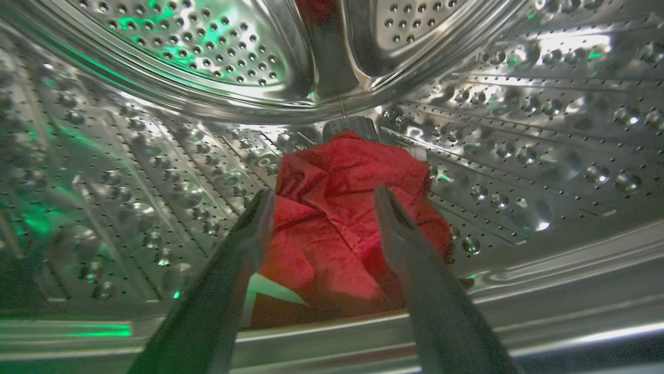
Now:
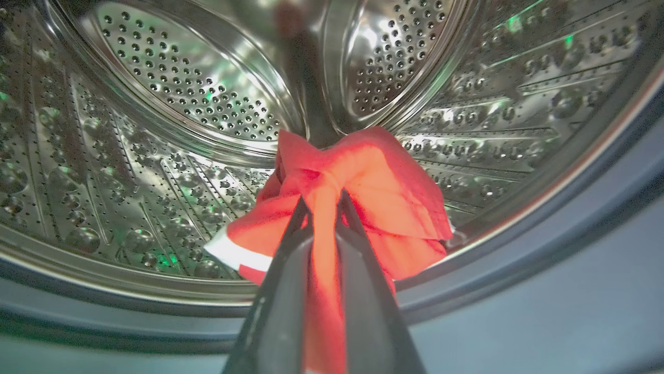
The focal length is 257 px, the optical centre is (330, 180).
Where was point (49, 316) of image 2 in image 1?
out of view
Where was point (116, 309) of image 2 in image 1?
out of view
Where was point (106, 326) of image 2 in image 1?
out of view
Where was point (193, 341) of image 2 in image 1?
out of view
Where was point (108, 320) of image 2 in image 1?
out of view
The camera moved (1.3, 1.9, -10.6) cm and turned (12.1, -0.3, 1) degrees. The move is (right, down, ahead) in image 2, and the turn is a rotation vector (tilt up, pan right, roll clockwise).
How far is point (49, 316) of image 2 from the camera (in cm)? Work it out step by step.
In image 1: out of view, so can't triangulate
Depth ≈ 11.6 cm
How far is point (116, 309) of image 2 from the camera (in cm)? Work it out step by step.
In image 1: out of view, so can't triangulate
Depth ≈ 14.5 cm
